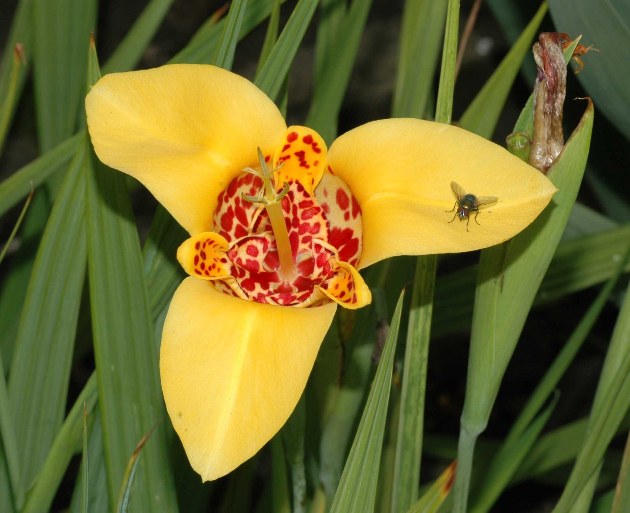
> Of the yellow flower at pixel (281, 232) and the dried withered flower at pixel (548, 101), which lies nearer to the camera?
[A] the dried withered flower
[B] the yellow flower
[A] the dried withered flower
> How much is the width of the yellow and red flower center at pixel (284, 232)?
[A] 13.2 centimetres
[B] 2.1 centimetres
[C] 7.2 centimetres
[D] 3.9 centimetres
[D] 3.9 centimetres
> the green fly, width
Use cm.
0.7 centimetres.
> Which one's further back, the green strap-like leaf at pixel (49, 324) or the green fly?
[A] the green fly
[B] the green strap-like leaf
[B] the green strap-like leaf
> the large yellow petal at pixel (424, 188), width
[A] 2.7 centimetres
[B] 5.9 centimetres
[A] 2.7 centimetres
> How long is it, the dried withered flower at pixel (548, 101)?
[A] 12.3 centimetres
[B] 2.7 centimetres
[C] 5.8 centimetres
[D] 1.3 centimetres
[B] 2.7 centimetres
